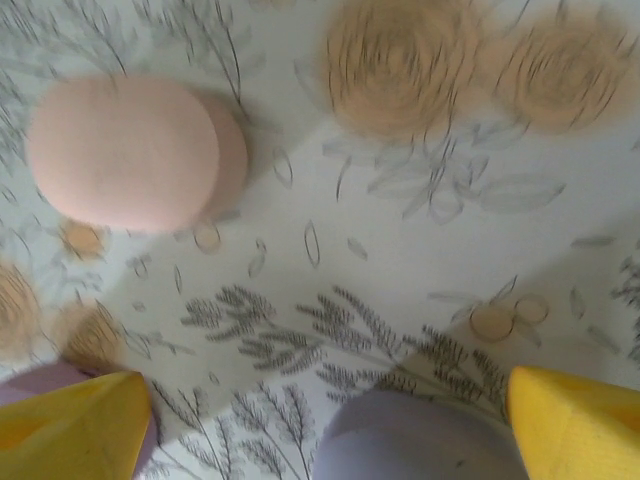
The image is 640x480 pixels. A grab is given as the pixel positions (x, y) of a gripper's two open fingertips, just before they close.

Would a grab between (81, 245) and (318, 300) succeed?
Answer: No

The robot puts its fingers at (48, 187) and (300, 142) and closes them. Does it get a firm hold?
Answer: Yes

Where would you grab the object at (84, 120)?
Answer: [[159, 258], [162, 49]]

